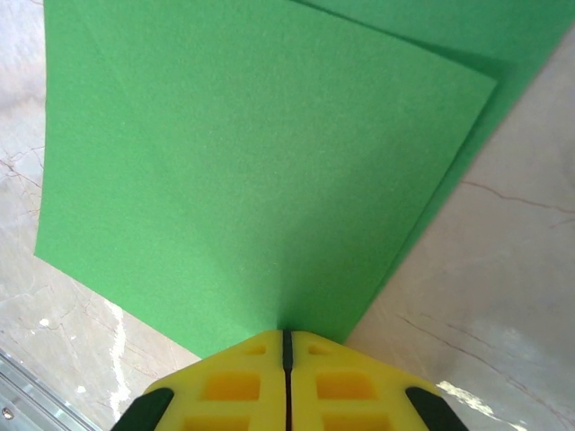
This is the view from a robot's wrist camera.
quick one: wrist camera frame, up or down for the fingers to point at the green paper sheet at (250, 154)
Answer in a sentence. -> Head up to aim at the green paper sheet at (250, 154).
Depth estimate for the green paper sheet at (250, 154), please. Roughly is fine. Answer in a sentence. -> That's 7cm.
